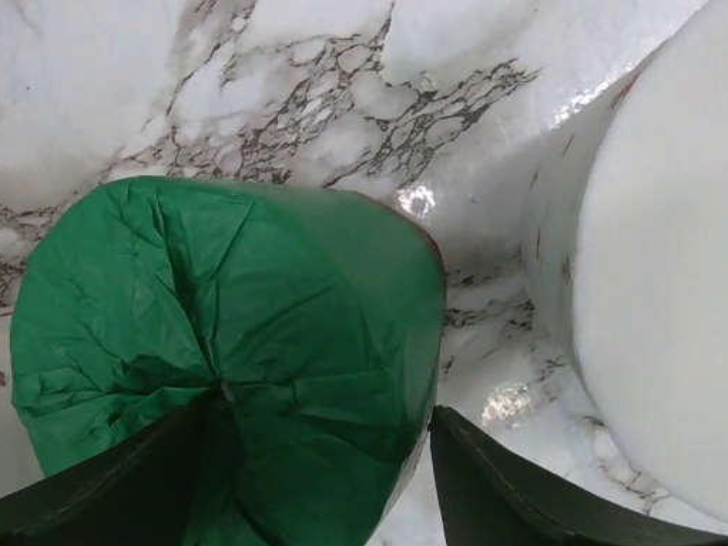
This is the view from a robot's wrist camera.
After a 180-degree roll of the camera about its lens axis, is the green-wrapped paper towel roll @ (292, 302) pictured to the right or left of the white roll @ (658, 220)? -> right
In which direction, leftward or rightward from the camera, would a sideways sweep of the white roll @ (658, 220) bring it into contact with the green-wrapped paper towel roll @ (292, 302)? -> leftward
